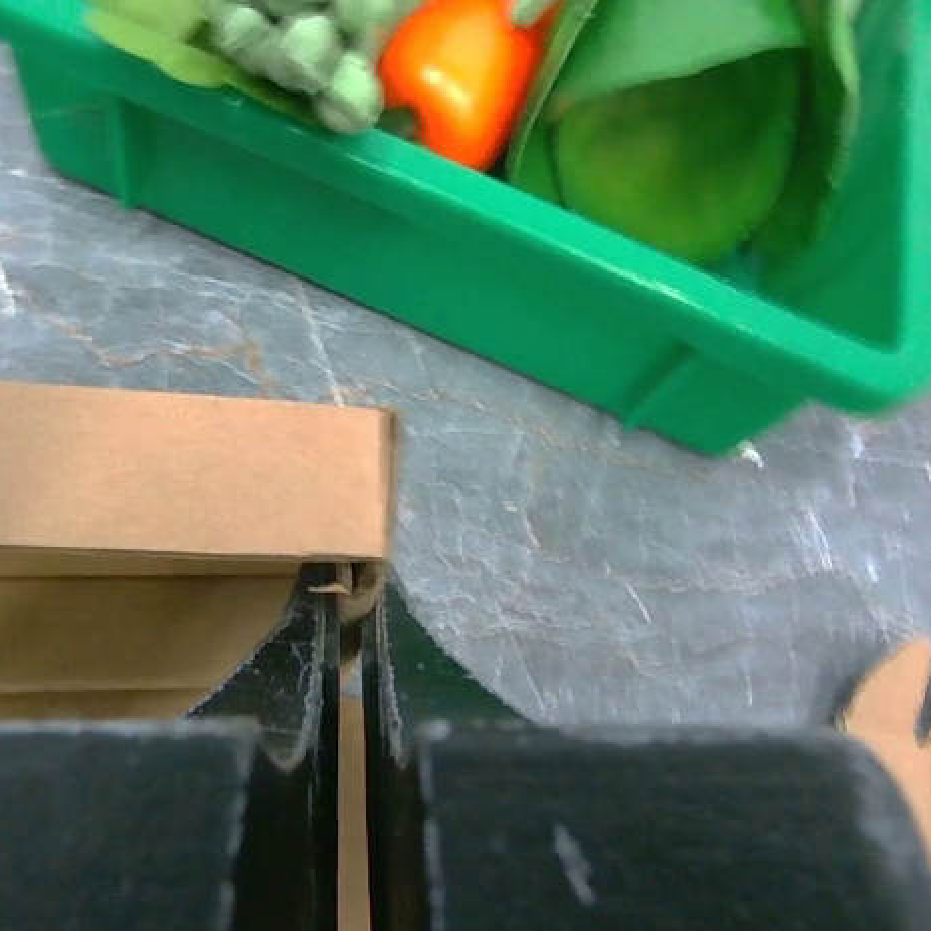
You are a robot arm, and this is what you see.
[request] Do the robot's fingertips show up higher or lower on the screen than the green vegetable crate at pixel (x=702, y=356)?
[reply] lower
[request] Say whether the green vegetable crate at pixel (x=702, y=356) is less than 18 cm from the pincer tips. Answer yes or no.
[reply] yes
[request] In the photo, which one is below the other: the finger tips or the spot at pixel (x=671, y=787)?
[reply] the spot at pixel (x=671, y=787)
